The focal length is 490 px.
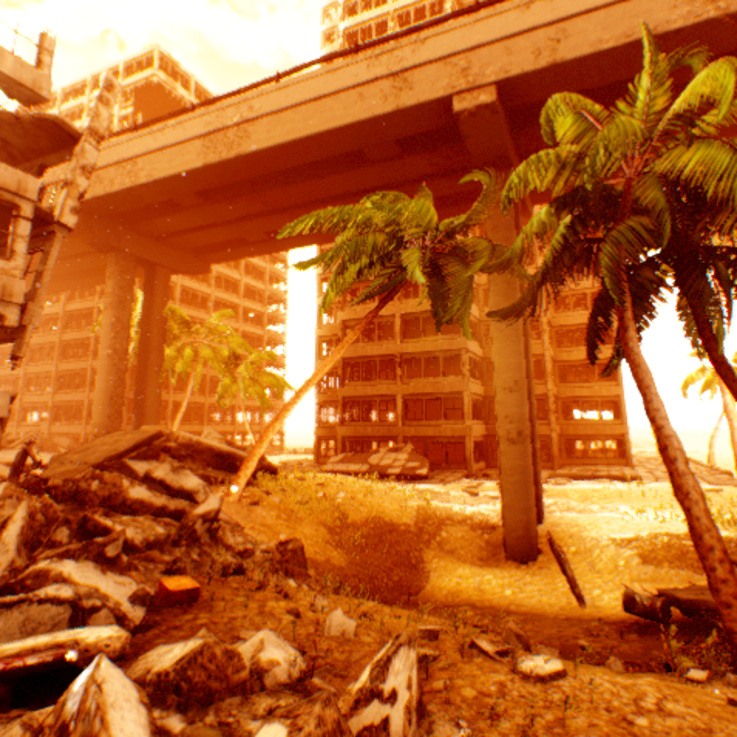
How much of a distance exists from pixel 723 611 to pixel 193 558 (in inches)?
326

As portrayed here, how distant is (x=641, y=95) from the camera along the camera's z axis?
10766 mm

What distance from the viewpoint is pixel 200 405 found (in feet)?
174

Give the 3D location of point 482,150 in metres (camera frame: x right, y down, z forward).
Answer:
(4.83, -9.25, 20.16)

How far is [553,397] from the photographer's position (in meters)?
37.2

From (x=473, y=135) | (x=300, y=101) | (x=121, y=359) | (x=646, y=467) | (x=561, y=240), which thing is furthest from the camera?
(x=646, y=467)

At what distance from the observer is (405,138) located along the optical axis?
22862 mm

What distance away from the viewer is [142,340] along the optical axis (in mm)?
33056

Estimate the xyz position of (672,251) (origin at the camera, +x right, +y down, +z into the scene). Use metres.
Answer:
(7.41, -2.90, 11.84)

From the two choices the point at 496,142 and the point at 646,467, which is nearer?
the point at 496,142

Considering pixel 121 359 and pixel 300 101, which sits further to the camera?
pixel 121 359

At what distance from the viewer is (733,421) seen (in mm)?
19956

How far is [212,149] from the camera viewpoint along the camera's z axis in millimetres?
23241

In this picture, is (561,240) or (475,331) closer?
(561,240)

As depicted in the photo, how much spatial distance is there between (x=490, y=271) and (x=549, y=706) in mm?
11219

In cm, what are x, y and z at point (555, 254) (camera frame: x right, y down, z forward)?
(482, -298, 1253)

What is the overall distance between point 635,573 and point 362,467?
18231mm

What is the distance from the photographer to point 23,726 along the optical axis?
3.20m

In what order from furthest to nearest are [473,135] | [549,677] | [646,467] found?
[646,467], [473,135], [549,677]

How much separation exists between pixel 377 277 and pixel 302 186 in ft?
45.8

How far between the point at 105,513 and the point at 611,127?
1236 cm

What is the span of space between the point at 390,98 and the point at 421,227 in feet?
29.6

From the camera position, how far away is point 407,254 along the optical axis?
13.3 metres
